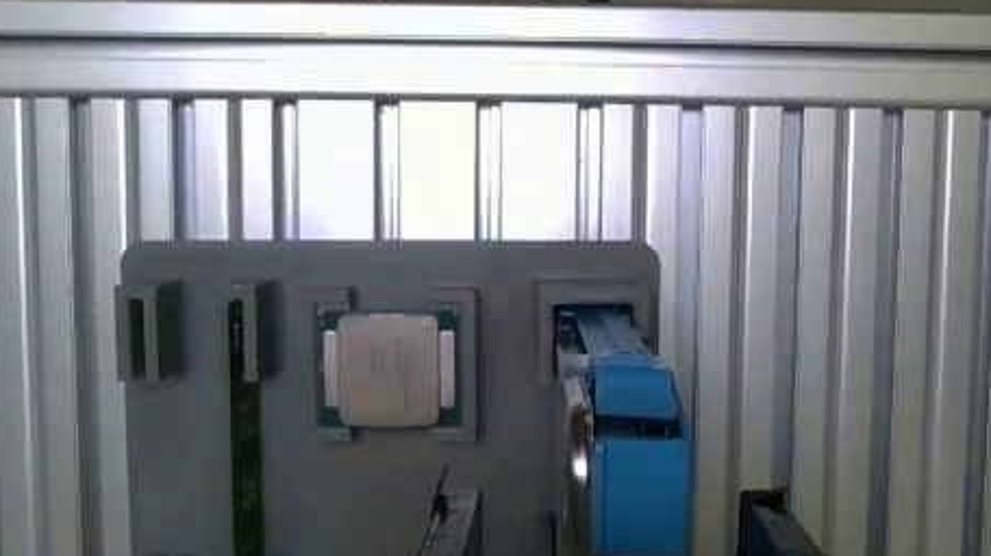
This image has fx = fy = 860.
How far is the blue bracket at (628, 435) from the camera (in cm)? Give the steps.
True size ≈ 2.1 cm
Edge pixels: (595, 439), (690, 428)
Size in the image = √((690 - 595)² + (439 - 428)²) = 96 px
Distance = focal length · true size / size in the image = 860 · 2.1 / 96 = 18.8 cm
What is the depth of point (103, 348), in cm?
33.8
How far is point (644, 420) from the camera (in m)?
0.194
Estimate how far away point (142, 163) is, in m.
0.338
